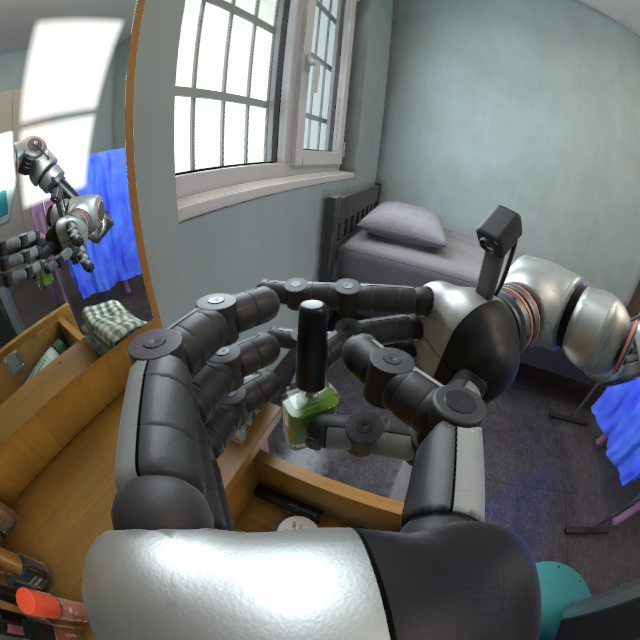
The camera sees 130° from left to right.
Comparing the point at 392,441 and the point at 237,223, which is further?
the point at 237,223

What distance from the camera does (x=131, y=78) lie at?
0.488 feet

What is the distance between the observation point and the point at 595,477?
700 millimetres

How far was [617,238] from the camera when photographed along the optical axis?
117.0 cm

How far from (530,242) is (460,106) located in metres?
1.050

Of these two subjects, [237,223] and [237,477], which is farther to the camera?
[237,223]

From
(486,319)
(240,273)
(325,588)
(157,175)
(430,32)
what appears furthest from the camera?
(430,32)

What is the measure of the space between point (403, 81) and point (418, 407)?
2.114 metres

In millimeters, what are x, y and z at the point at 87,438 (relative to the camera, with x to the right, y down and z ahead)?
(-246, 125, 207)

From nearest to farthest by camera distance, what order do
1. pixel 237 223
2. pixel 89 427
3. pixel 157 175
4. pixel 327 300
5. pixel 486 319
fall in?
1. pixel 486 319
2. pixel 327 300
3. pixel 89 427
4. pixel 157 175
5. pixel 237 223

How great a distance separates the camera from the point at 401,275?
1.123 m

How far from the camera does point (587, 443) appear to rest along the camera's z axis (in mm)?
864

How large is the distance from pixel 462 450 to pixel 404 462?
3.231ft

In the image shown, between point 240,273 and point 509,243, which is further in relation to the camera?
point 240,273

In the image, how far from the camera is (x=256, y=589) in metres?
0.020

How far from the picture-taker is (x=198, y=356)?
0.082 m

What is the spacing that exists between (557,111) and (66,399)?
245.3cm

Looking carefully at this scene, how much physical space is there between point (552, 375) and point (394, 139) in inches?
72.71

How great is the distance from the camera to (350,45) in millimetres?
889

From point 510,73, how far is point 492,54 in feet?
0.568

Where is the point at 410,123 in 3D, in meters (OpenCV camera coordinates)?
(0.606, -1.315, 1.497)

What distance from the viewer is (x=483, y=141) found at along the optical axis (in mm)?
1363

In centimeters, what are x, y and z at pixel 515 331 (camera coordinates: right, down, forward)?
(13.1, 0.8, 15.8)
